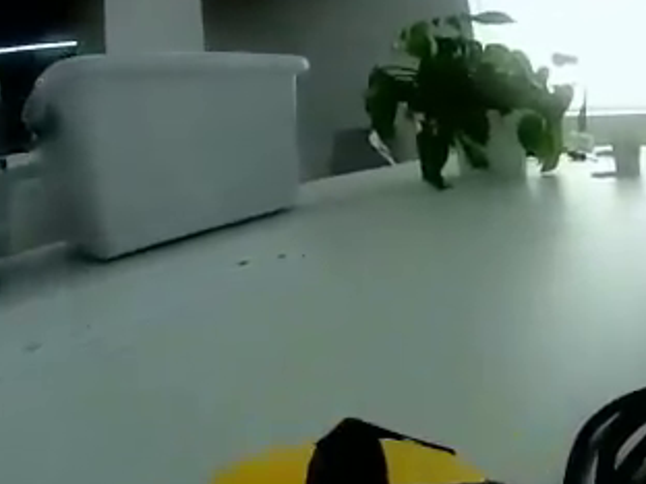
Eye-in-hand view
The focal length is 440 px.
> Would the point at (152, 158) be more than 70 cm from the camera in this shot? (Y/N)
N
> How far does the camera sit from the point at (371, 319)?
23.9 cm
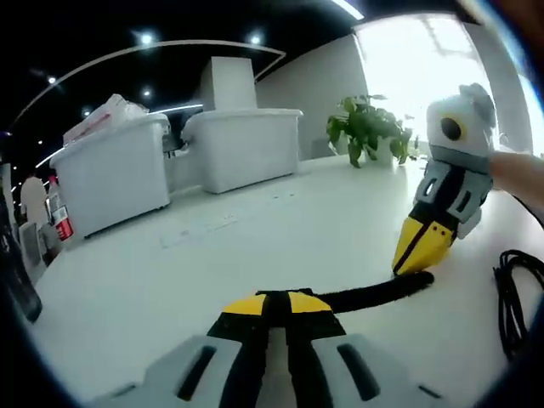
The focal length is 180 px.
> Would the point at (385, 286) be more than 4.4 cm from the camera in this shot? (Y/N)
Y
> How far does the camera sit from the point at (381, 232)?
19.1 cm
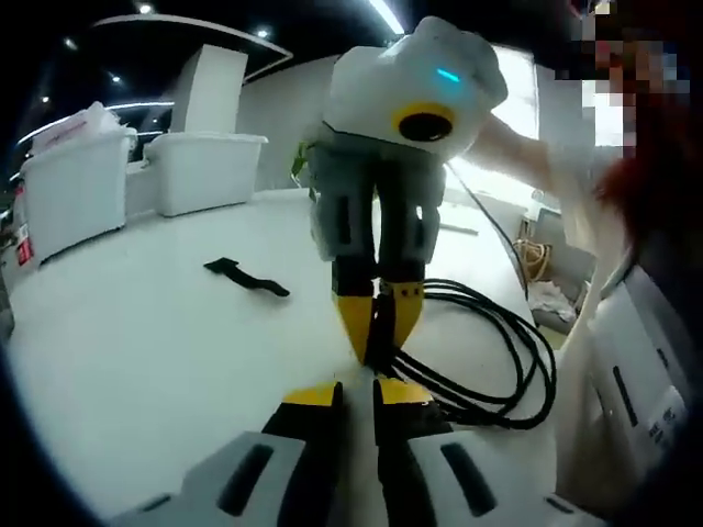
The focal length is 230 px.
> Would the point at (380, 159) be more than 17 cm from the camera in this shot? (Y/N)
N
> How far does the camera sit from the point at (480, 235)?
61.9 cm
